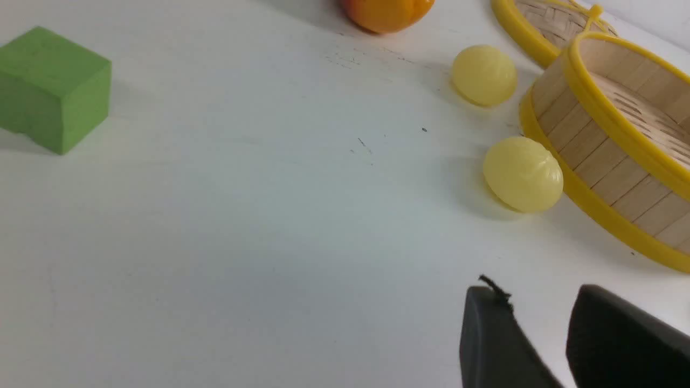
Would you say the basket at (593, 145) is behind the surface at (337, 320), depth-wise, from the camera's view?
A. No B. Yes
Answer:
B
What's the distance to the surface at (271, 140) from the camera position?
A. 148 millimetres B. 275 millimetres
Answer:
B
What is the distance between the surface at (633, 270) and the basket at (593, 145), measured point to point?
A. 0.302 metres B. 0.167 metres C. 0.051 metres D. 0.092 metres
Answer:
D
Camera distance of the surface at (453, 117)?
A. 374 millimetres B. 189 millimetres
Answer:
A
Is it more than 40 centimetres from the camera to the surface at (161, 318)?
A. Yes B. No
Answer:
B
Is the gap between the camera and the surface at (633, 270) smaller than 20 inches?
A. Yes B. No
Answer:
A
